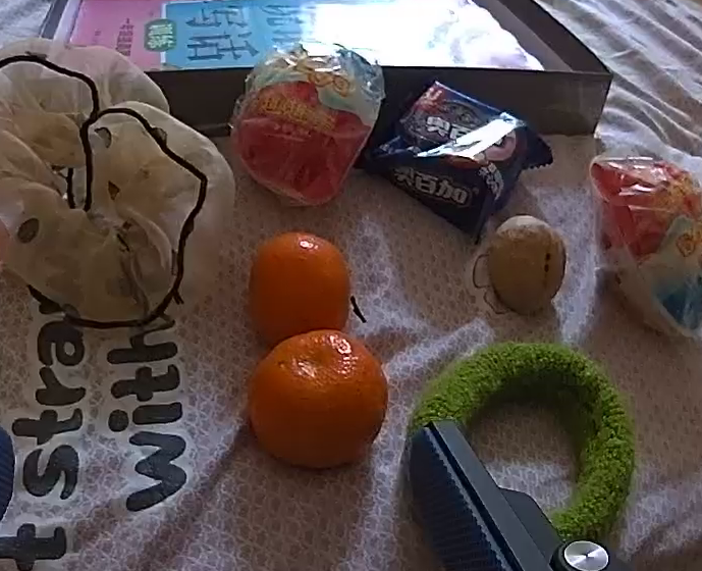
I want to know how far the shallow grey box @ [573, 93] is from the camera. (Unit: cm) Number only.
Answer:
31.4
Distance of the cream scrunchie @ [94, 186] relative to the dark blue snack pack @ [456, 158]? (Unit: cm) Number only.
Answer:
13.8
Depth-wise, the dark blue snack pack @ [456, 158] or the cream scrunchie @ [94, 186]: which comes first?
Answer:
cream scrunchie
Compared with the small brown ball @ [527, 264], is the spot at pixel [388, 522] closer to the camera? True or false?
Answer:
true
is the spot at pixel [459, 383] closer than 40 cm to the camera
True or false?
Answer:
true
